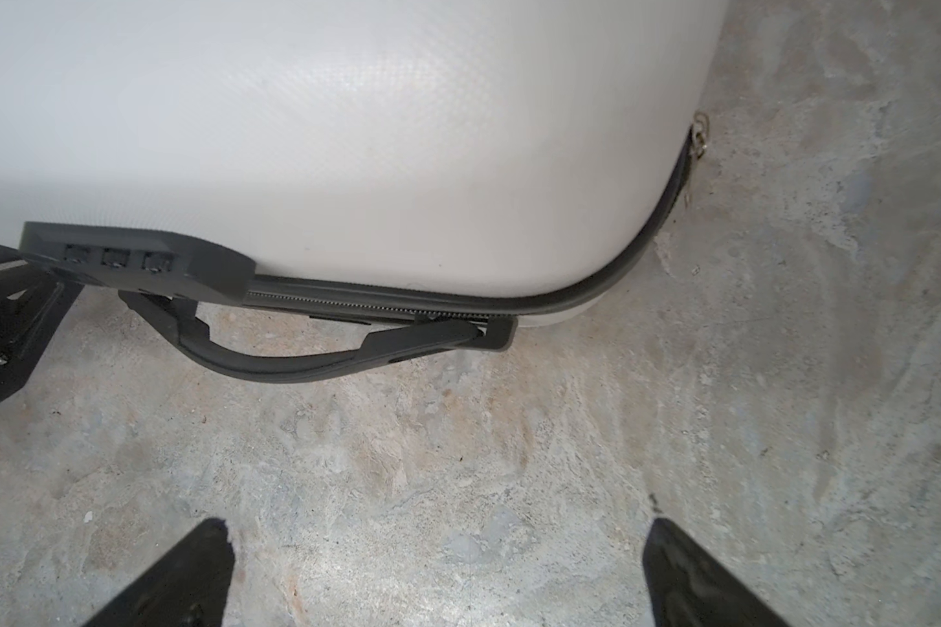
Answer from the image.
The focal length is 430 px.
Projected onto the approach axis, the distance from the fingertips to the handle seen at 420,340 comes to 7.9 cm.
